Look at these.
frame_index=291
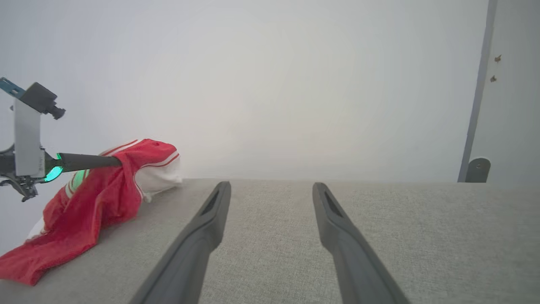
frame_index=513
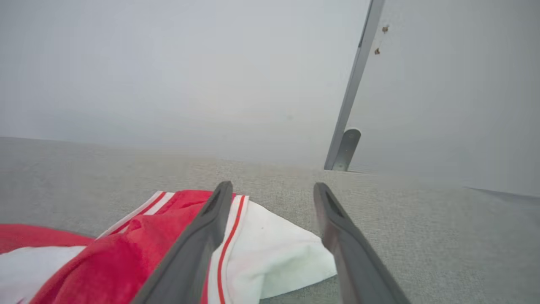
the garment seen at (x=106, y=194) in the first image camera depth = 0.353 m
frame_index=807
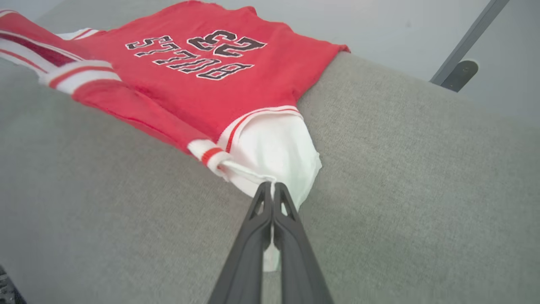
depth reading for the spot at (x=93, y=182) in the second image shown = 0.277 m
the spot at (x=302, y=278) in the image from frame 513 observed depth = 0.196 m
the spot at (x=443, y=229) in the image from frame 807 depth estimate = 0.196 m
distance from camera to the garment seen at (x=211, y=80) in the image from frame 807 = 0.244 m
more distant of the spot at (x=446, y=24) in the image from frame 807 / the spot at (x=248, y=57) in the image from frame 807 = the spot at (x=446, y=24) in the image from frame 807
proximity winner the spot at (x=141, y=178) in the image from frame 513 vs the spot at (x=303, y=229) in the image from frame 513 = the spot at (x=303, y=229) in the image from frame 513
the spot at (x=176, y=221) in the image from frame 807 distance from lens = 0.207 m
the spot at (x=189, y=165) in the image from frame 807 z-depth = 0.229 m
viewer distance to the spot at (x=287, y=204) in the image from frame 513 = 0.259 m
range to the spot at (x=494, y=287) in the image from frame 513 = 0.198 m
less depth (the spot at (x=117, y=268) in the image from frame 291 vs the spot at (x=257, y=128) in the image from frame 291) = the spot at (x=117, y=268) in the image from frame 291
